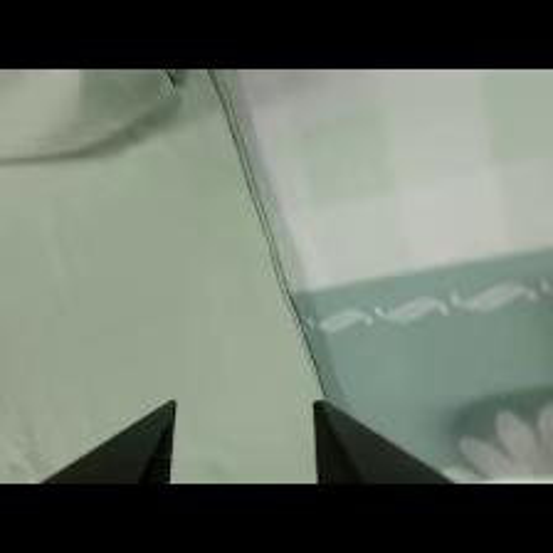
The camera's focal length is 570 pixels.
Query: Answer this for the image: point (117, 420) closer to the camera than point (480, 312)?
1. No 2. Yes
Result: 1. No
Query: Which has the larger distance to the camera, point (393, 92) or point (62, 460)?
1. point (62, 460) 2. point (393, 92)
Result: 1. point (62, 460)
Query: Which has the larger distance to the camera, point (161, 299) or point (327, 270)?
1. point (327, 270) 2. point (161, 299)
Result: 2. point (161, 299)
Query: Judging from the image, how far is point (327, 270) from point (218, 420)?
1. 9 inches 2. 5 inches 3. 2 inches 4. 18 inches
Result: 2. 5 inches
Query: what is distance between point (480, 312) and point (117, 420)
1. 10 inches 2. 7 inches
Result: 1. 10 inches
